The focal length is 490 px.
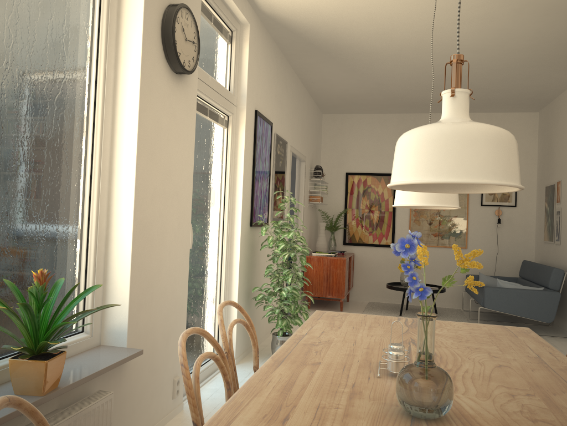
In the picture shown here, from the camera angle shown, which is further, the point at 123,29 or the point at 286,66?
the point at 286,66

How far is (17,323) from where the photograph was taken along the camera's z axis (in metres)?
1.63

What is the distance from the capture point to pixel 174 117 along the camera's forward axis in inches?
107

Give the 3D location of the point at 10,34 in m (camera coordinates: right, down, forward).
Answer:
(-1.00, -0.64, 1.79)

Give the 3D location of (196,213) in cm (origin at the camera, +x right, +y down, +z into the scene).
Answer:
(-59, 3, 337)

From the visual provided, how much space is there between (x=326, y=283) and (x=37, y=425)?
559cm

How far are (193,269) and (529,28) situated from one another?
11.3ft

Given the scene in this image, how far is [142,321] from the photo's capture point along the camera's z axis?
8.05ft

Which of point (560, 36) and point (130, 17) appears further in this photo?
point (560, 36)

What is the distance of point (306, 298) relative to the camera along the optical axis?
650 centimetres

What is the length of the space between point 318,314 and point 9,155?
4.51 ft

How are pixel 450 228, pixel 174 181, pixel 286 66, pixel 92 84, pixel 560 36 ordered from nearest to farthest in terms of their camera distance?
pixel 92 84
pixel 174 181
pixel 560 36
pixel 286 66
pixel 450 228

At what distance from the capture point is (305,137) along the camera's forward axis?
21.4 ft

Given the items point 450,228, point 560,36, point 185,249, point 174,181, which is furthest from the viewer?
point 450,228

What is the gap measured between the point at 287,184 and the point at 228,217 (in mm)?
1713

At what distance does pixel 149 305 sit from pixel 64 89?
1117 mm

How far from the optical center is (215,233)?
3.72 metres

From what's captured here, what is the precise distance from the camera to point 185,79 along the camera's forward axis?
9.34ft

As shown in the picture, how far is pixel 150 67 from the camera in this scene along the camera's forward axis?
8.04 feet

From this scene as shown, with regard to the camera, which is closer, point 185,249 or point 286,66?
point 185,249

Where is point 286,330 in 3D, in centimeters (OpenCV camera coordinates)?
(2, 99, 402)

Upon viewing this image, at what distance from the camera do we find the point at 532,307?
544 cm

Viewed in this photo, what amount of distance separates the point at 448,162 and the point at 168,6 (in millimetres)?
2232
